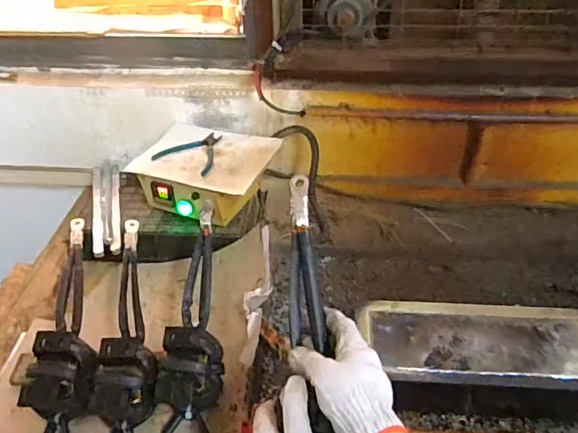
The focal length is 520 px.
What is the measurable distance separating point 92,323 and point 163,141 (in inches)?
14.91

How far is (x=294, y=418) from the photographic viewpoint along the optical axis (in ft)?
1.516

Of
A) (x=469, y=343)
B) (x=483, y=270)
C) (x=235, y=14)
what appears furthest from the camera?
(x=235, y=14)

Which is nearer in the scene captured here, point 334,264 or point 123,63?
point 334,264

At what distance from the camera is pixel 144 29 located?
1.076 meters

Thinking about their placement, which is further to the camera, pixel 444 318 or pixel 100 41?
pixel 100 41

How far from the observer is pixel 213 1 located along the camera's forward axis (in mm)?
1029

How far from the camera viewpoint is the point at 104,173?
110.8 cm

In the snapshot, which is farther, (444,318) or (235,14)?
(235,14)

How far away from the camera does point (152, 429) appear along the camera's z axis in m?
0.734

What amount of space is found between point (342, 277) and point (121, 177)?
52.6 cm

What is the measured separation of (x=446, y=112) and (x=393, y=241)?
0.292 meters

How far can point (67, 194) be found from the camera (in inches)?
54.87

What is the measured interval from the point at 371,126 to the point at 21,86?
740 mm

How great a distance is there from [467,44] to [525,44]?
0.110 m

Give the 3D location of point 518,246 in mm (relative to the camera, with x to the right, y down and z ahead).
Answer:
(445, 58, 1004)

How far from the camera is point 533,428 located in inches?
26.75

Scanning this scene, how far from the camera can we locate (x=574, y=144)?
1089 millimetres

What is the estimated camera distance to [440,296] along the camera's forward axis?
2.916ft

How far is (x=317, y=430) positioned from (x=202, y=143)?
68.8 centimetres

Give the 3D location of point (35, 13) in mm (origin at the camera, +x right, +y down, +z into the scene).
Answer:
(-532, -425, 1083)

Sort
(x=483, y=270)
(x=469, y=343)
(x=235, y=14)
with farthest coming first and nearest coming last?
1. (x=235, y=14)
2. (x=483, y=270)
3. (x=469, y=343)

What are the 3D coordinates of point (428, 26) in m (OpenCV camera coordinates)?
(0.267, -0.364, 0.989)
